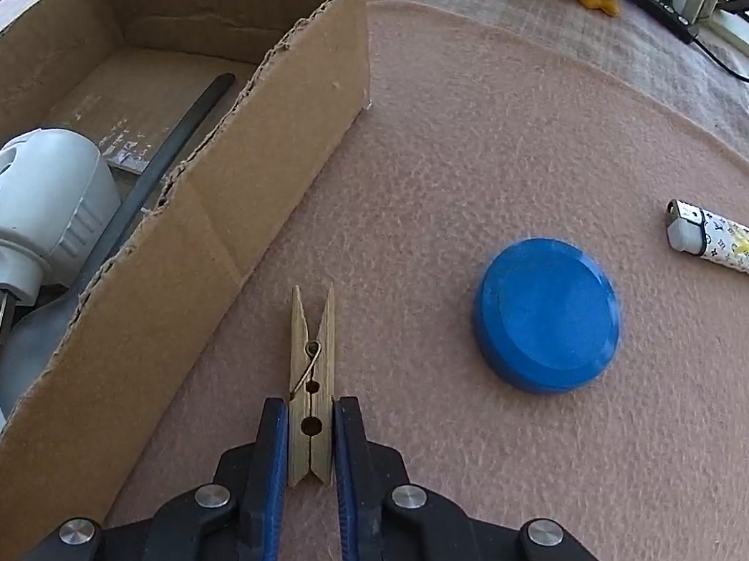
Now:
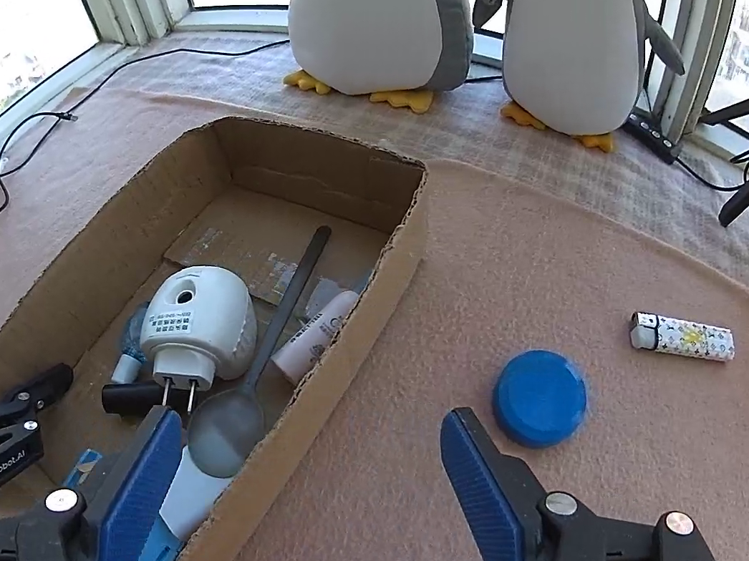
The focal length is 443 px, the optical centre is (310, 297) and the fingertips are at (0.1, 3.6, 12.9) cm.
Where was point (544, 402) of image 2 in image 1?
[554, 321]
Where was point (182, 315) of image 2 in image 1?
out of view
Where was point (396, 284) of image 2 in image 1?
[309, 123]
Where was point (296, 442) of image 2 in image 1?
[132, 376]
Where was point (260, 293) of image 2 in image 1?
[130, 165]
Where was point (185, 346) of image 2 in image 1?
out of view
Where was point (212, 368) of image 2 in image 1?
[34, 271]
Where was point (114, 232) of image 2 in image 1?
out of view
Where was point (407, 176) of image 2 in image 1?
out of view
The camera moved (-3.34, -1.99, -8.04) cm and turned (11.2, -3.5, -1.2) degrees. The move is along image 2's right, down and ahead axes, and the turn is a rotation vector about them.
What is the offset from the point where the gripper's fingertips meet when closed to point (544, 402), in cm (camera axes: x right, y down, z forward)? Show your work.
In image 1: (554, 321)
Lens distortion: too large to triangulate
Depth by eye ≈ 19.0 cm
Right of the camera ≈ 11.4 cm
Down from the camera ≈ 5.1 cm
Offset = (right, down, depth) - fingertips = (11.4, 5.1, 19.0) - (0.1, 3.6, 12.9) = (11.3, 1.5, 6.1) cm
Would closing now pinch that exact spot? no
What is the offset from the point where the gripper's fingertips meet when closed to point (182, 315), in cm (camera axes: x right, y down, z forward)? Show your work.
In image 1: out of view, so can't triangulate
Depth by eye ≈ 19.9 cm
Right of the camera ≈ -5.9 cm
Down from the camera ≈ 0.8 cm
Offset = (right, down, depth) - fingertips = (-5.9, 0.8, 19.9) - (0.1, 3.6, 12.9) = (-6.0, -2.8, 7.0) cm
Would closing now pinch that exact spot? no
